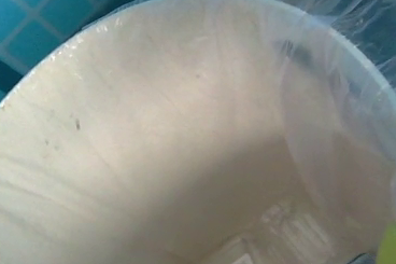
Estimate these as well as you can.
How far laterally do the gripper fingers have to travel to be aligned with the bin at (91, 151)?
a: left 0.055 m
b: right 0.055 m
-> a
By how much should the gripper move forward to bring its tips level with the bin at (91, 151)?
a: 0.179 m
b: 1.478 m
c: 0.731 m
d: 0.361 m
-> a
